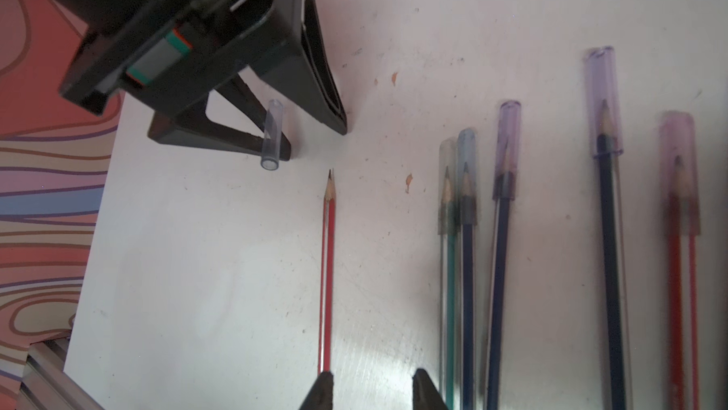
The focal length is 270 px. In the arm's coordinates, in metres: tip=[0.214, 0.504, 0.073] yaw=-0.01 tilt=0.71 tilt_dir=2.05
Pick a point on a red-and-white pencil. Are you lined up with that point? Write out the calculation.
Red-and-white pencil: at (329, 199)
Going straight down, the gripper lands at: (417, 345)
Gap right in the image: about -0.054 m
Gap up in the image: about 0.080 m
Image right, in the arm's axes = (cos(yaw), sin(yaw)) = (cos(-0.01), sin(-0.01)) = (1.000, -0.010)
Image up, in the arm's axes = (-sin(yaw), cos(yaw)) = (0.010, 1.000)
Move = gap right * image right + gap up * image up = -0.054 * (1.000, -0.010) + 0.080 * (0.010, 1.000) = (-0.053, 0.081) m
Goal = tip + move = (0.214, 0.504) + (-0.053, 0.081) = (0.161, 0.585) m
Distance to move = sqrt((-0.053)^2 + 0.081^2) = 0.097 m
Lined up (within 0.02 m)? 0.097 >= 0.02, so no
